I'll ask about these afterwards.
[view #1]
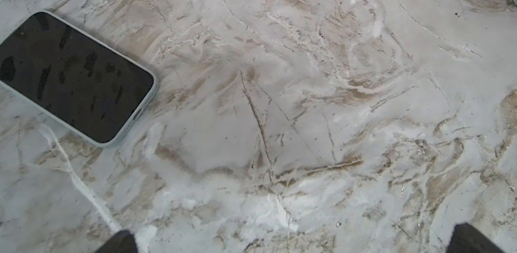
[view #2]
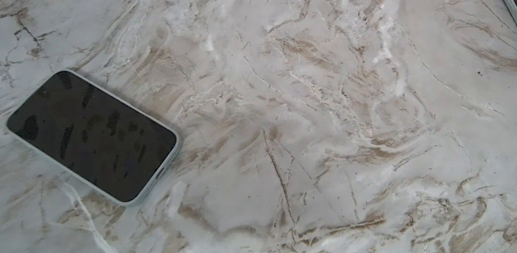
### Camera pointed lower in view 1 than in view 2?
Yes.

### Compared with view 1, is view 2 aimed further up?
Yes.

